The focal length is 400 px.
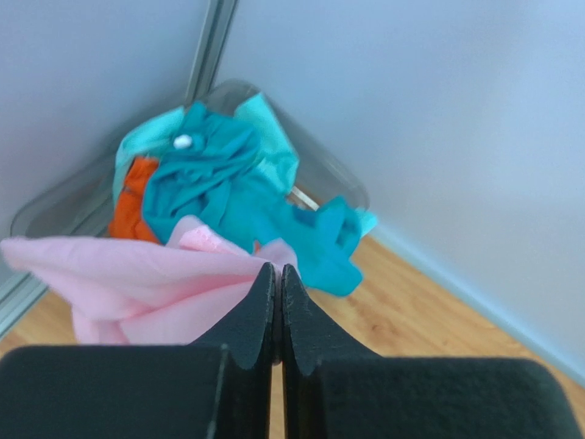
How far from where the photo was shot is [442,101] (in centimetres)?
51.6

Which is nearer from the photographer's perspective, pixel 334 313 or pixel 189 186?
pixel 189 186

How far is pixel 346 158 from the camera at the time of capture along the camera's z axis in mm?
657

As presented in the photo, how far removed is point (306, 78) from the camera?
0.583 m

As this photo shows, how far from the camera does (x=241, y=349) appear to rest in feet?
0.240

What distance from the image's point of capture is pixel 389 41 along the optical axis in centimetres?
50.0

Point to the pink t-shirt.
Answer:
(126, 285)

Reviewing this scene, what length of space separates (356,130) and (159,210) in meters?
0.315

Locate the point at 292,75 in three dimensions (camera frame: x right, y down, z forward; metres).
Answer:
(0.000, -0.213, 0.587)

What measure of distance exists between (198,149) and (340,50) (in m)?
0.233

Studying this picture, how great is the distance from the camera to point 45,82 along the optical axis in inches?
13.40

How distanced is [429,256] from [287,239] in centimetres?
32.2

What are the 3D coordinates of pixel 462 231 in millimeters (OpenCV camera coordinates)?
(276, 21, 652)

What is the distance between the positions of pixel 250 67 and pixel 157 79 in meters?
0.150

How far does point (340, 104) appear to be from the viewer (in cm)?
59.0

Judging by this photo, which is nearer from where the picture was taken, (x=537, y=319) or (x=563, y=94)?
(x=563, y=94)

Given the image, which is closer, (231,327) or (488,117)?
(231,327)

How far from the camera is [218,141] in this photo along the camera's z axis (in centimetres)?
56.2
